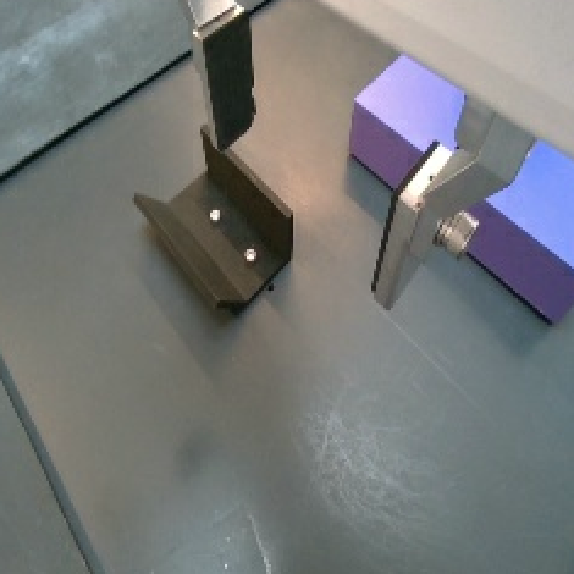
**Question:** Along the viewing direction, how far away is the purple platform located at (406, 123) (cm)?
**Answer:** 35.6 centimeters

**Question:** How far does the spot located at (218, 233) lie from the point of view of this shot (cm)?
**Answer:** 36.1 centimeters

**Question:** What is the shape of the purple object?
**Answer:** It is a long rectangular block.

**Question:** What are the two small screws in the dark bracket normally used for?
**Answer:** Screws are normally used to fasten parts together.

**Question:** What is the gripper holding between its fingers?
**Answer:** Nothing

